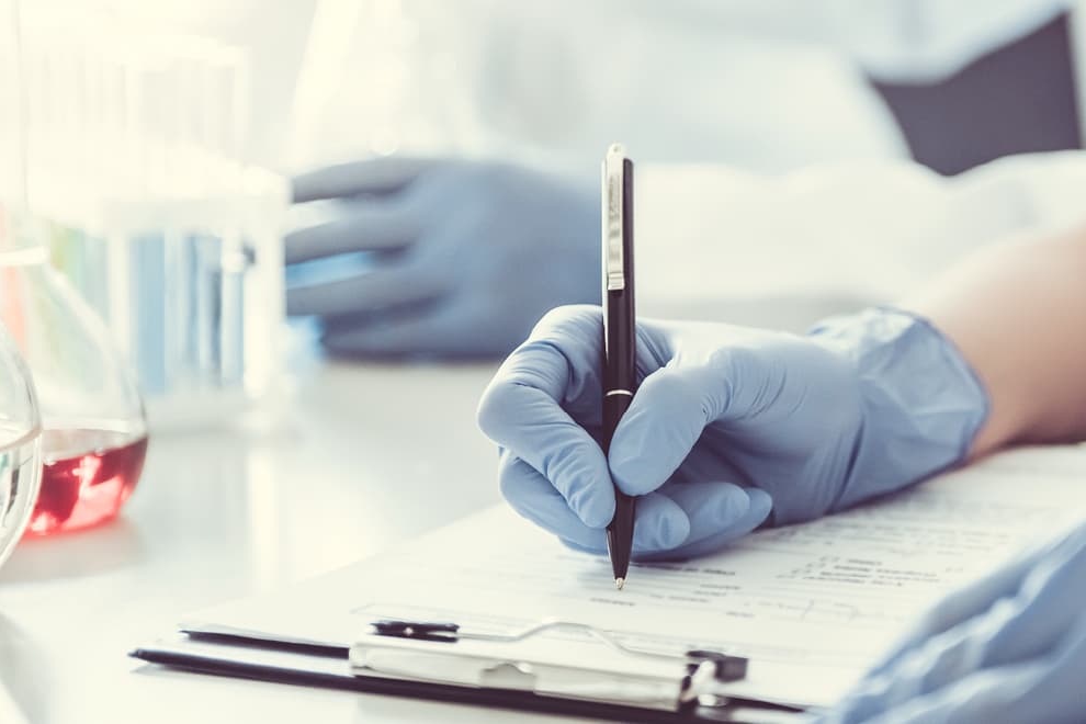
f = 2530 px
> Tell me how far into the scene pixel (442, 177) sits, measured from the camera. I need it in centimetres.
121.5 centimetres
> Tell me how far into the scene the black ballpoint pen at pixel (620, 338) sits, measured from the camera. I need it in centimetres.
74.0 centimetres
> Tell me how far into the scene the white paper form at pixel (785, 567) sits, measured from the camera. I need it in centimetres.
74.5 centimetres
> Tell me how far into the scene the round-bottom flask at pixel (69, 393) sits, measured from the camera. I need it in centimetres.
82.9 centimetres
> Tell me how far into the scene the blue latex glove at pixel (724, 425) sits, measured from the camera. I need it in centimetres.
79.7 centimetres
